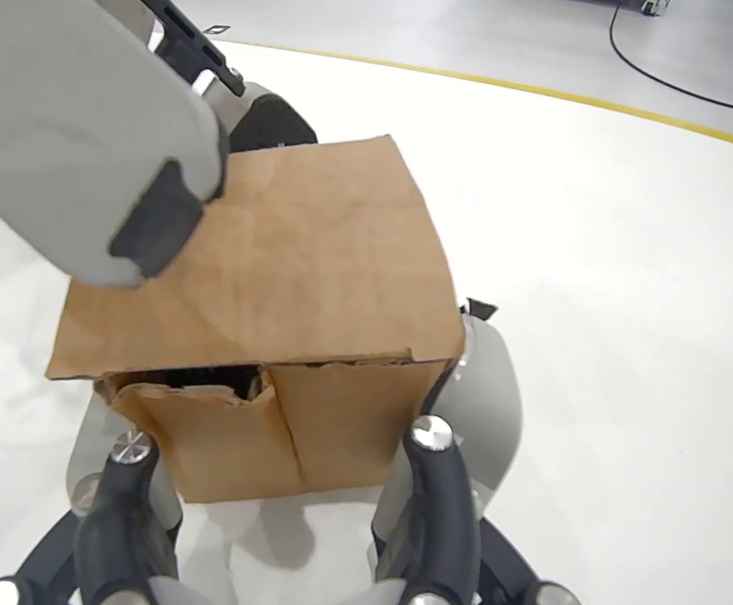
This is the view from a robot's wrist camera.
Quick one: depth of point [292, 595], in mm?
118 mm
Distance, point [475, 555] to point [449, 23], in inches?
103 in
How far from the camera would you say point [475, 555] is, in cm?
7 cm
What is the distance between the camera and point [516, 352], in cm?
18 cm
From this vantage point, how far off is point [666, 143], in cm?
29 cm
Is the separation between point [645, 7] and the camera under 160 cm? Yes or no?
no
